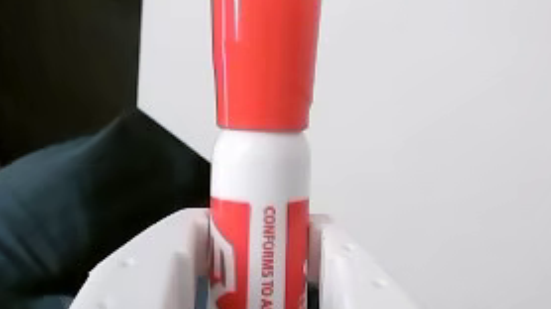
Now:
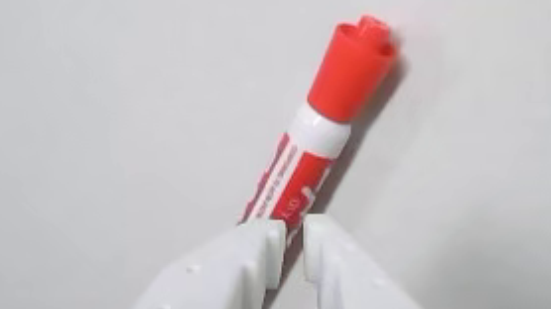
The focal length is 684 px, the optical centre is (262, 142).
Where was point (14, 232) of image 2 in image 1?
[330, 155]
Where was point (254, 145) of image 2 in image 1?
[502, 48]
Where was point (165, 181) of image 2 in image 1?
[436, 92]
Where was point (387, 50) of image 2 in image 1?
moved
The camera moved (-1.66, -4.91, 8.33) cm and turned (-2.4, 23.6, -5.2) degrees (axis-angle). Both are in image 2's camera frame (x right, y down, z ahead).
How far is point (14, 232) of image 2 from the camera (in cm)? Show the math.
Same point in image 1: (330, 155)
Lens distortion: small
Without the rotation = (330, 155) rotated by (2.4, -23.6, 5.2) degrees = (41, 119)
Disparity in y = 119 - 232 = -113 px
Pixels from centre = 119 - 142 = -23 px
Depth = (focal length * move down - pixels from centre * move ahead) / disparity = (684 * (-4.91) - (-23) * 8.33) / (-113) = (-3358.44 - (-191.59)) / (-113) = -3166.85 / (-113) = 28.0 cm
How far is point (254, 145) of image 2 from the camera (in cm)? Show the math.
Same point in image 1: (502, 48)
Lens distortion: small
Without the rotation = (502, 48) rotated by (2.4, -23.6, 5.2) degrees = (220, 33)
Disparity in y = 33 - 145 = -112 px
Pixels from centre = 33 - 142 = -109 px
Depth = (focal length * move down - pixels from centre * move ahead) / disparity = (684 * (-4.91) - (-109) * 8.33) / (-112) = (-3358.44 - (-907.97)) / (-112) = -2450.47 / (-112) = 21.9 cm
